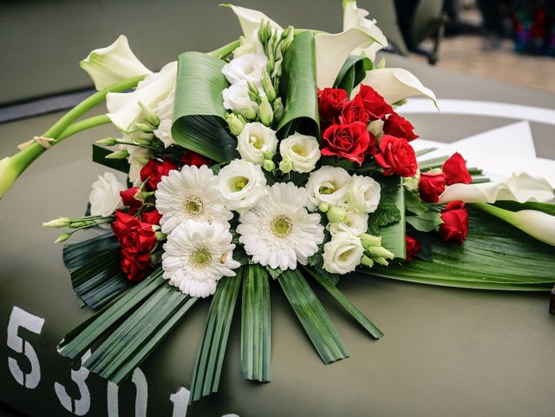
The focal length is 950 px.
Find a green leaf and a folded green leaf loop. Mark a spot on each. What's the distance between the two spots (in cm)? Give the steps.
Green leaf: at (215, 339), depth ≈ 110.4 cm
Folded green leaf loop: at (202, 107), depth ≈ 117.4 cm
Offset in the image plane ≈ 27.8 cm
Depth offset = 117.4 − 110.4 = 7.0 cm
Total distance = √(offset in the image plane² + depth offset²) = √(27.8² + 7.0²) = 28.7 cm
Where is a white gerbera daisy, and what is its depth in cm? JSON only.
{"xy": [281, 228], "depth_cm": 119.1}
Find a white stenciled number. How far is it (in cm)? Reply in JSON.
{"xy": [23, 347], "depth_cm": 123.2}
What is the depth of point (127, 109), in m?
1.214
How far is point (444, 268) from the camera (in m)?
1.225
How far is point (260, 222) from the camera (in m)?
1.185
